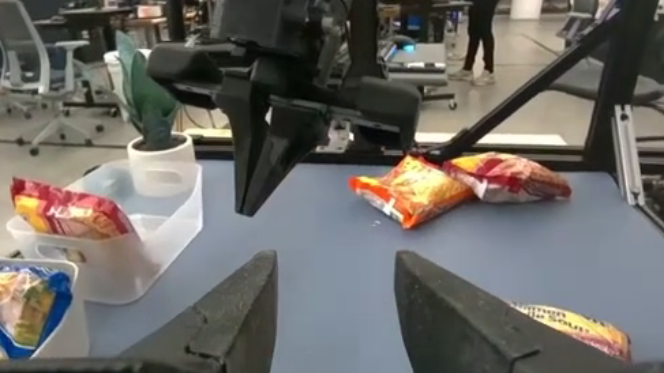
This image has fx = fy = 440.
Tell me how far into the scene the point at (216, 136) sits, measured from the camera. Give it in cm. 85.7 centimeters
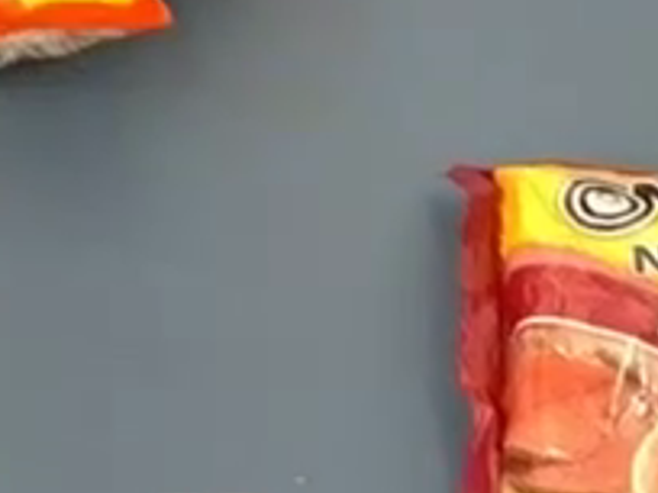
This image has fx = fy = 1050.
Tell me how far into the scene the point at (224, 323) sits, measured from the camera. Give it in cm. 27.5 centimeters
